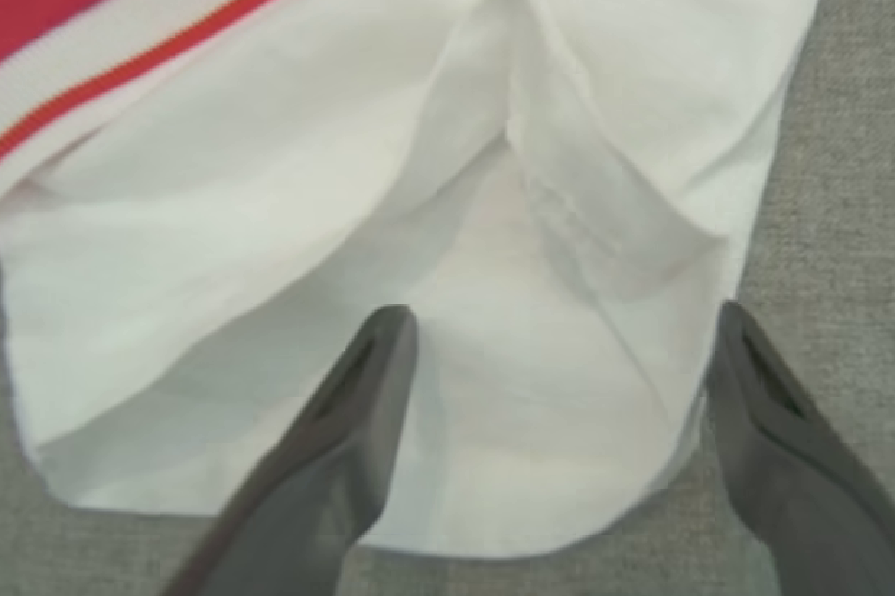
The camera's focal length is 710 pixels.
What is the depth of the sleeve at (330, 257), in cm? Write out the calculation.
Actual size ≈ 12.1 cm
Edge pixels: (13, 399), (796, 51)
Size in pixels = √((796 - 13)² + (399 - 51)²) = 857 px
Distance from the camera = focal length × actual size / size in pixels = 710 × 12.1 / 857 = 10.0 cm
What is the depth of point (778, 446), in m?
0.078
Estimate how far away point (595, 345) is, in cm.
11.2
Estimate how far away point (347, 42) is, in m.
0.103
